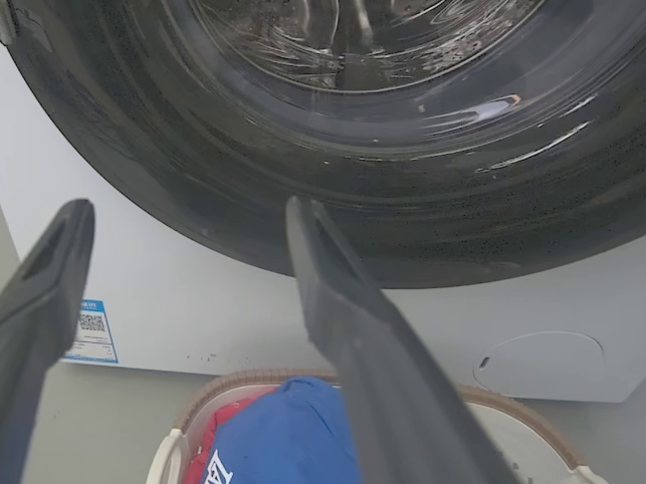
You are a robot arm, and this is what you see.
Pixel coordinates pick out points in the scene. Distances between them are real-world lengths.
Input: How distant is the spot at pixel <575, 369> from the spot at pixel <204, 297>?
Output: 0.365 meters.
Input: How distant is the spot at pixel <199, 223> from the spot at pixel <595, 70>?
Output: 0.275 meters.
Input: How distant is the spot at pixel <611, 437> from the spot at pixel <186, 477>?
Output: 0.455 meters.
Input: How far into the scene is the spot at pixel <204, 297>, counting from the camera?
Output: 0.464 meters.
